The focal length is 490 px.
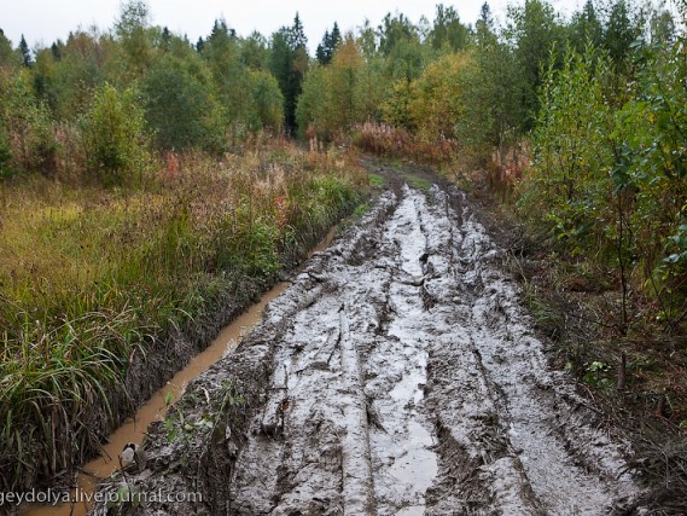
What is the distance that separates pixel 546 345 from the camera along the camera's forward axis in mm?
4758

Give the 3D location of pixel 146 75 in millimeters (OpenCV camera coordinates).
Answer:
(-6252, -5791, 15741)

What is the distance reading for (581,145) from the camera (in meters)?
6.86

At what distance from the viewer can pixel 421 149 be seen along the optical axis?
21.5 m

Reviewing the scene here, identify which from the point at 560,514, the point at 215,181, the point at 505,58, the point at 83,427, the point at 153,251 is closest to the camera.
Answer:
the point at 560,514

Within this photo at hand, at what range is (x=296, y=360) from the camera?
4.91 meters

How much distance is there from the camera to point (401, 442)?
12.1 ft

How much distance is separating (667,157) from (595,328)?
5.76 feet

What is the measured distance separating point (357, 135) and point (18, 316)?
924 inches

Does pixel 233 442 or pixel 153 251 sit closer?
pixel 233 442

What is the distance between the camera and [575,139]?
23.2 feet

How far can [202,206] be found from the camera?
6.88 metres

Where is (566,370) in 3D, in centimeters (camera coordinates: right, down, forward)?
(193, 97, 425)

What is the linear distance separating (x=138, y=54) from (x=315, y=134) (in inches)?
433

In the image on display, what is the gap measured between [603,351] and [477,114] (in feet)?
36.6

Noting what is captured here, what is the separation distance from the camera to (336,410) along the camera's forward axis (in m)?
3.95

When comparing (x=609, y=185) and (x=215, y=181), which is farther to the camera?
(x=215, y=181)

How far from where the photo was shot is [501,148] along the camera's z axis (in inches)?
530

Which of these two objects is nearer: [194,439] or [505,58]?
[194,439]

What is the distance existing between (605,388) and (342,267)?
15.2 feet

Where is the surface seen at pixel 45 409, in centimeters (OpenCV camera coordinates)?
(-198, 100, 330)

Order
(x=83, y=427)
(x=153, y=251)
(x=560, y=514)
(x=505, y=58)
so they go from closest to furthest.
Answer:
(x=560, y=514), (x=83, y=427), (x=153, y=251), (x=505, y=58)

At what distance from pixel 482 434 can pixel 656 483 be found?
3.57 feet
